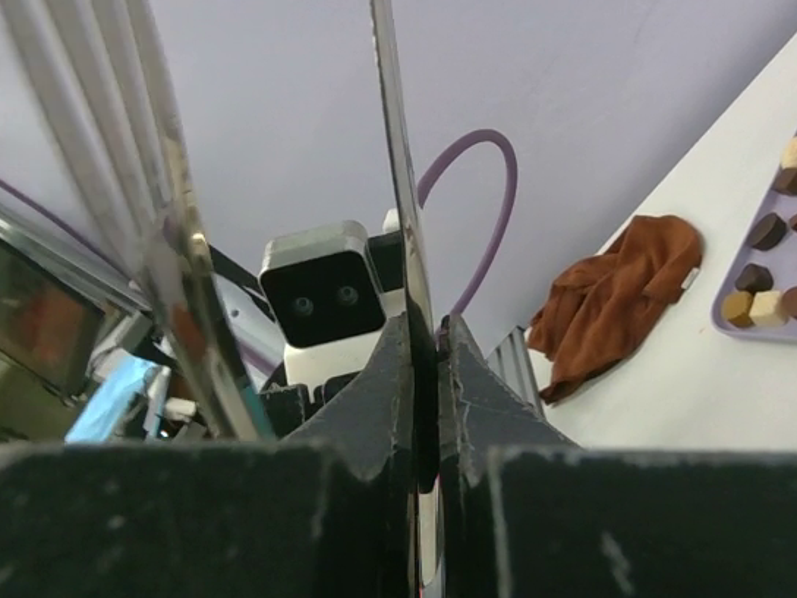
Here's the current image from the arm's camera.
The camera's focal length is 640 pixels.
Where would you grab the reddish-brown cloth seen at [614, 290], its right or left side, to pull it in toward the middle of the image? left
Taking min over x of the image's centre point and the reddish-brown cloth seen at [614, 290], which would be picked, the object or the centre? the centre
